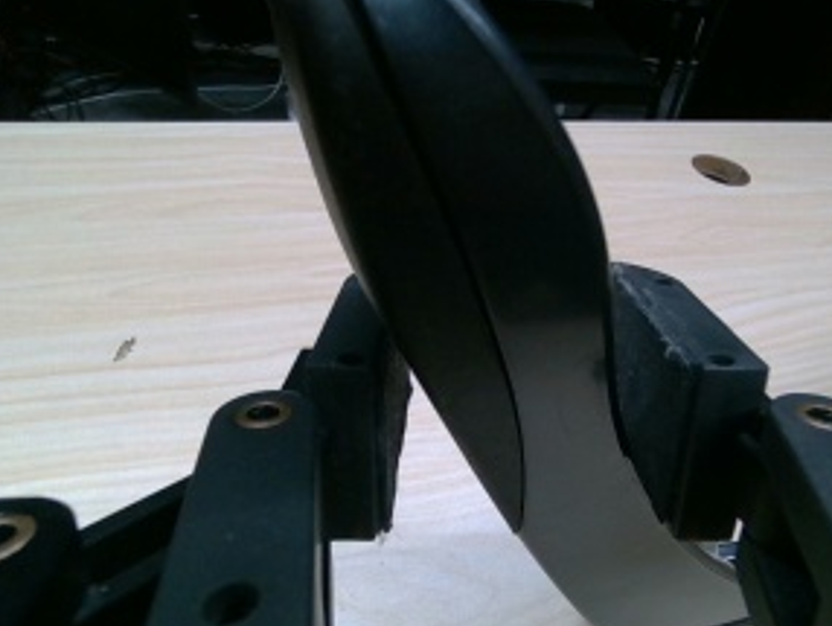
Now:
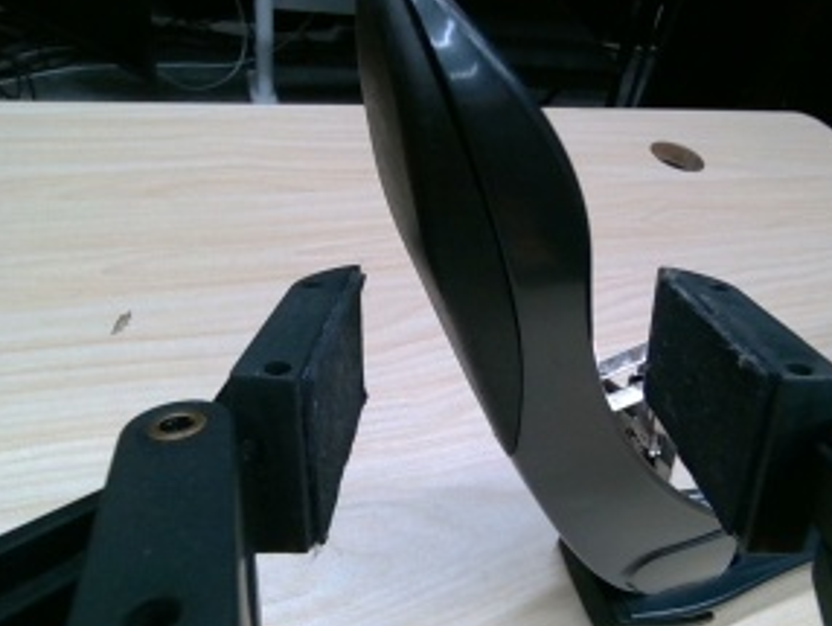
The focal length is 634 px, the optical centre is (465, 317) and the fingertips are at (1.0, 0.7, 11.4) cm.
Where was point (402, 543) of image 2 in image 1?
[412, 597]
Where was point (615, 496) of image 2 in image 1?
[646, 579]
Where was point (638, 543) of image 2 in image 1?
[672, 623]
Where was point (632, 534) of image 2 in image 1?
[666, 612]
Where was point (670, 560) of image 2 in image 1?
out of view
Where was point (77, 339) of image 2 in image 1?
[77, 366]
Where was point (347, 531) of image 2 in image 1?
[350, 583]
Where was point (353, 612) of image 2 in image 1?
out of view
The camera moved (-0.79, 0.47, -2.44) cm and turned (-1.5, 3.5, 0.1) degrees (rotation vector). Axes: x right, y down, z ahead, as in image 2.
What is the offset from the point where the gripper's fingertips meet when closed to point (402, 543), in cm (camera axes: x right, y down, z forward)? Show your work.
Match in image 1: (412, 597)
Lens distortion: small
With the camera's turn undone = (412, 597) rotated by (1.5, -3.5, -0.1) degrees = (374, 579)
Shift in y = 579 - 543 = 36 px
Pixels from centre = 579 - 317 = 262 px
Depth = (focal length * move down - pixels from centre * move ahead) / shift = (634 * 0.47 - 262 * (-2.44)) / 36 = (297.98 - (-639.28)) / 36 = 937.26 / 36 = 26.0 cm
Right of the camera = (x - centre x) * depth / focal length = (402 - 465) * 26.0 / 634 = -2.6 cm
Down from the camera = (y - centre y) * depth / focal length = (543 - 317) * 26.0 / 634 = 9.3 cm
From the fingertips = (right, down, depth) - fingertips = (-2.6, 9.3, 26.0) - (1.0, 0.7, 11.4) = (-3.6, 8.6, 14.6) cm
Would closing now pinch that exact spot? no
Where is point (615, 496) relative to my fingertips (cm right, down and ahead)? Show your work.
Match in image 1: (646, 579)
Lens distortion: small
With the camera's turn undone = (646, 579) rotated by (1.5, -3.5, -0.1) degrees = (604, 556)
Shift in y = 556 - 496 = 60 px
Pixels from centre = 556 - 317 = 239 px
Depth = (focal length * move down - pixels from centre * move ahead) / shift = (634 * 0.47 - 239 * (-2.44)) / 60 = (297.98 - (-583.16)) / 60 = 881.14 / 60 = 14.7 cm
Right of the camera = (x - centre x) * depth / focal length = (615 - 465) * 14.7 / 634 = 3.5 cm
Down from the camera = (y - centre y) * depth / focal length = (496 - 317) * 14.7 / 634 = 4.2 cm
From the fingertips = (right, down, depth) - fingertips = (3.5, 4.2, 14.7) - (1.0, 0.7, 11.4) = (2.5, 3.5, 3.3) cm
Would closing now pinch that exact spot? no
